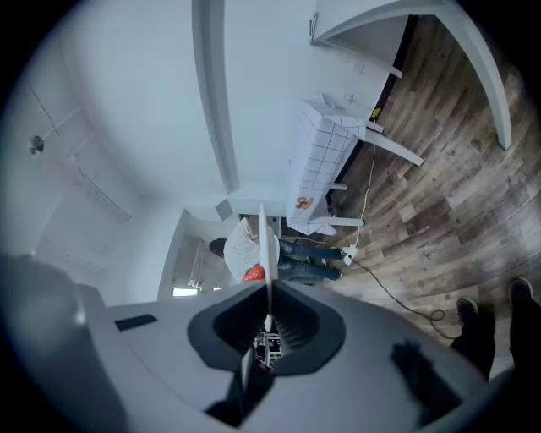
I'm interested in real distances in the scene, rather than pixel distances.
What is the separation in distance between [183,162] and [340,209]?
186.0 cm

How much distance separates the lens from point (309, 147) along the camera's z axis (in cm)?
52.5

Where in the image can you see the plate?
(264,241)

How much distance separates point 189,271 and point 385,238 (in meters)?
3.907

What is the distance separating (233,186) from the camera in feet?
5.431

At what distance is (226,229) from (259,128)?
213.1 cm

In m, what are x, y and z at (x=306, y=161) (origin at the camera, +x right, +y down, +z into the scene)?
(0.161, -0.264, 0.577)

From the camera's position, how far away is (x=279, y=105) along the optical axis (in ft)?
2.689

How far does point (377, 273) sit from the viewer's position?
81.0cm

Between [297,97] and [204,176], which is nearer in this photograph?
[297,97]

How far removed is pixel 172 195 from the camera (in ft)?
5.208

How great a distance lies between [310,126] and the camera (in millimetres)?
512

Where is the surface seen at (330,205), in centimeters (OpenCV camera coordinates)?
(76.2, -14.4, 161.8)

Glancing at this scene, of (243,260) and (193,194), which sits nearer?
(243,260)

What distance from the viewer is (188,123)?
2.560 ft

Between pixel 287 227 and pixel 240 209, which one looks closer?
pixel 240 209

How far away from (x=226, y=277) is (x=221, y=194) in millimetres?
4208

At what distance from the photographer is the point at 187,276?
2.737 metres
